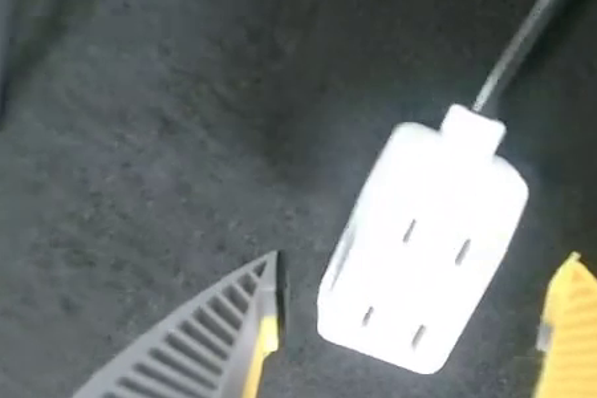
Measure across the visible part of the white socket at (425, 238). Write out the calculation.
Physical size ~ 5.5 cm
Edge pixels: (372, 356), (481, 116)
Size in pixels = sqrt((481 - 372)**2 + (356 - 116)**2) = 264 px
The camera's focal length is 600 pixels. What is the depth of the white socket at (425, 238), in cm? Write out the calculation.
Distance = focal length * physical size / size in pixels = 600 * 5.5 / 264 = 12.5 cm
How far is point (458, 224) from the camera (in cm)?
12.0
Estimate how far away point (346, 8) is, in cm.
12.5
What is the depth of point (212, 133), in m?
0.136
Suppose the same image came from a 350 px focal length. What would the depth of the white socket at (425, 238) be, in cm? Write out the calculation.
Distance = focal length * physical size / size in pixels = 350 * 5.5 / 264 = 7.3 cm
